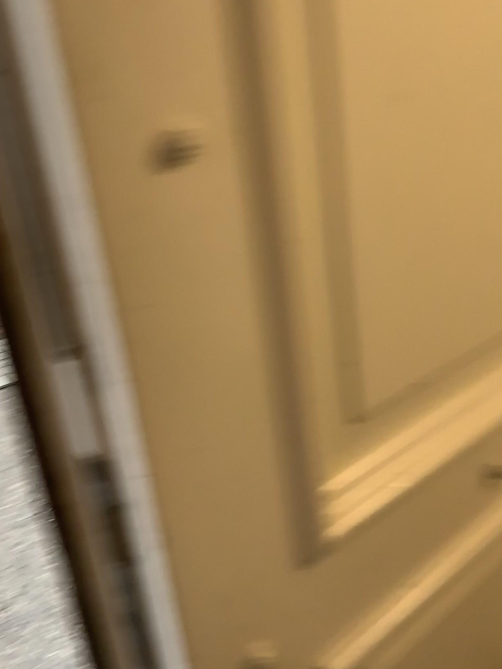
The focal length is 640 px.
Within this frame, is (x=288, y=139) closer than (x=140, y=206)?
No

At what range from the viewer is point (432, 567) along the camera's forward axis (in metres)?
0.65

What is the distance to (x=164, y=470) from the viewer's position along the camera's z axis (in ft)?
1.51

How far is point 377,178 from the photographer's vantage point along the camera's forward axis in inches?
22.5

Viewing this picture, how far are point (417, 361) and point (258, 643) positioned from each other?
0.98 feet

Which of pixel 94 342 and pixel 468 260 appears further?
pixel 468 260

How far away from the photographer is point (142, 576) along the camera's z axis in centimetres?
50

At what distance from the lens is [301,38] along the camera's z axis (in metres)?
0.45

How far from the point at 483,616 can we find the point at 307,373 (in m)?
0.49

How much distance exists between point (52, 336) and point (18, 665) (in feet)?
6.39

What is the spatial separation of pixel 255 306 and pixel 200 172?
10 cm

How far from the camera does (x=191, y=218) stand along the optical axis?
423 millimetres

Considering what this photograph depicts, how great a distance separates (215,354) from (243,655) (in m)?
0.26

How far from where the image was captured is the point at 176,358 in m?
0.43

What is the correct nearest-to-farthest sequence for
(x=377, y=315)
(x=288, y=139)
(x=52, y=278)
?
(x=52, y=278) < (x=288, y=139) < (x=377, y=315)

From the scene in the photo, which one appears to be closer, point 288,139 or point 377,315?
point 288,139

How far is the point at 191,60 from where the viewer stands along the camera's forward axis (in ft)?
1.26

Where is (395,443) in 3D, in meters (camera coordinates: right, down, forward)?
(0.15, 0.11, 0.65)

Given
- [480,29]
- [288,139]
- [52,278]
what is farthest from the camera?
[480,29]

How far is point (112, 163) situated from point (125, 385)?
0.49ft

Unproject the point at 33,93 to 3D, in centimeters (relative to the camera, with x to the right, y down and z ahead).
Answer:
(-12, -14, 37)

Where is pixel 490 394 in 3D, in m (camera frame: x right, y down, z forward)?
(0.23, 0.06, 0.61)

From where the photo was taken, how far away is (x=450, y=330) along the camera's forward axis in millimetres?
611
